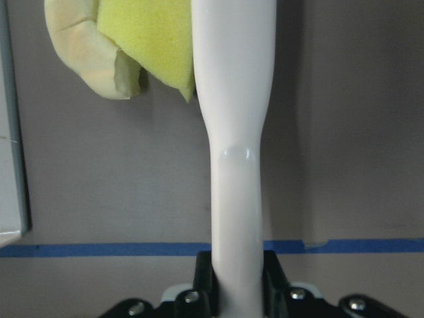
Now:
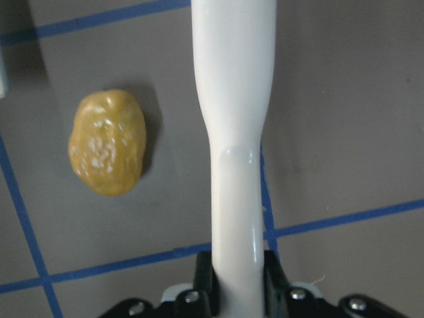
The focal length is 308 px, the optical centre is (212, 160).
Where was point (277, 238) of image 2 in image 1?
out of view
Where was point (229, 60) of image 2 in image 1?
moved
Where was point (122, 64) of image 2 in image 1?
[79, 299]
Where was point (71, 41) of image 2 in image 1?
[28, 265]
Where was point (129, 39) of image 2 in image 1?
[90, 275]
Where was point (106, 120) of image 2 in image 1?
out of view
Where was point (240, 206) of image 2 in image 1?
moved
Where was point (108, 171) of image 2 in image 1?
out of view
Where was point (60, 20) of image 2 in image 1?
[19, 242]
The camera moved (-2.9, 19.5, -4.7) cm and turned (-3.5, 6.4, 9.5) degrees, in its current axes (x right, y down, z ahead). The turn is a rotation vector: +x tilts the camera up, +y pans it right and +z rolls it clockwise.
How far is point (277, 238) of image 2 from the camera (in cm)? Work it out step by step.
Match in image 1: out of view, so can't triangulate
Depth by eye ≈ 31.7 cm
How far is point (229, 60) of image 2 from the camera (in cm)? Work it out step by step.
Match in image 1: it moved, so can't triangulate
Depth by eye ≈ 14.6 cm
